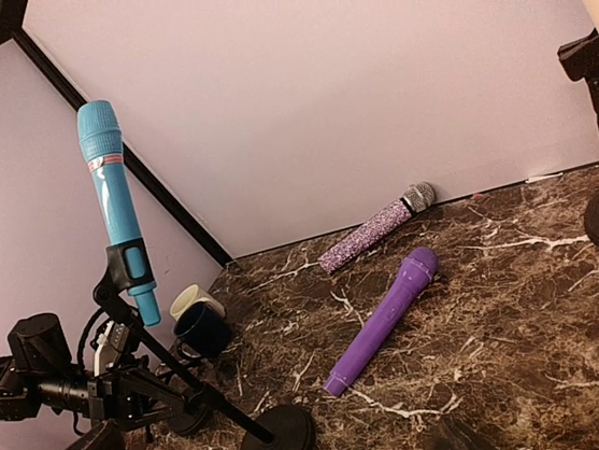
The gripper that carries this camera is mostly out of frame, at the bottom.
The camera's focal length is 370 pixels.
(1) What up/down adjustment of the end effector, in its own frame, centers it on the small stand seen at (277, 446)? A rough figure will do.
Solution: Move 12 in down.
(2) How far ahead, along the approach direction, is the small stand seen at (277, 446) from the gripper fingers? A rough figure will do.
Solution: Roughly 9 in ahead of the tips.
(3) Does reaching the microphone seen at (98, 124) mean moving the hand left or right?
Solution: Left.
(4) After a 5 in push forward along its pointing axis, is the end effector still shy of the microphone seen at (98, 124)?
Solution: yes
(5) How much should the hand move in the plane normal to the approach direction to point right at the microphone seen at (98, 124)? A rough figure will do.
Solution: Go 7 in left and 3 in up.
